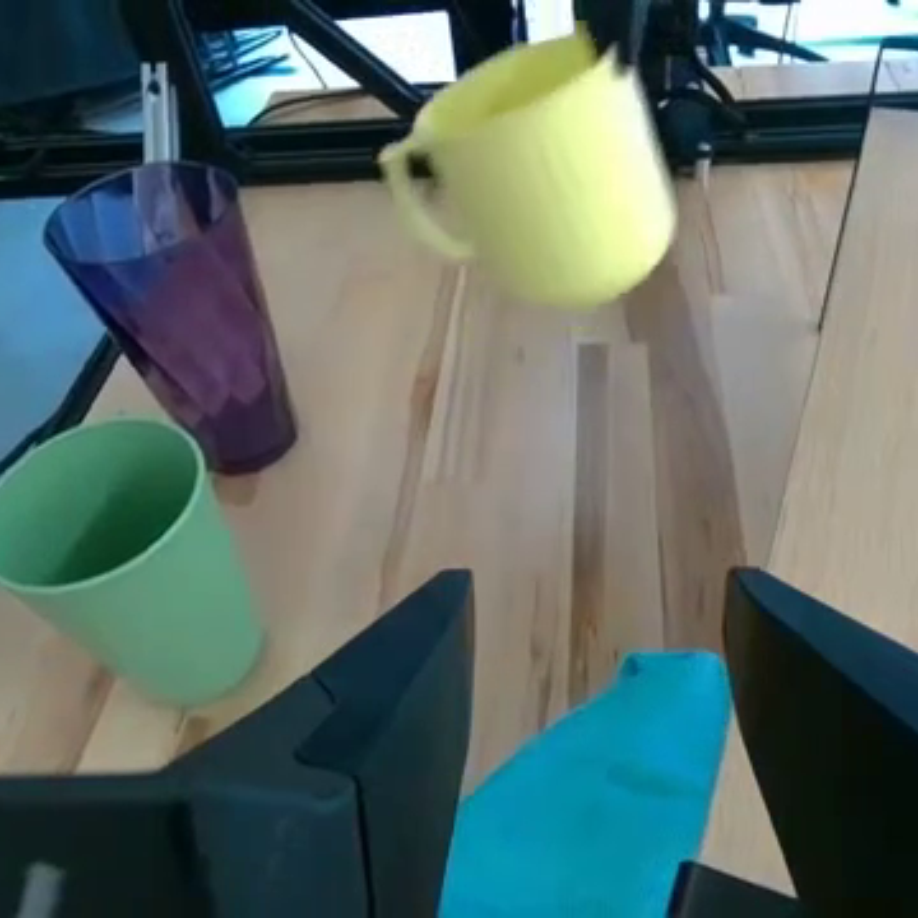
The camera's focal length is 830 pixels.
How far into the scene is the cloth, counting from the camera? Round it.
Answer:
12 in
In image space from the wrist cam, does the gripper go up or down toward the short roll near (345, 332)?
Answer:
no short roll in view
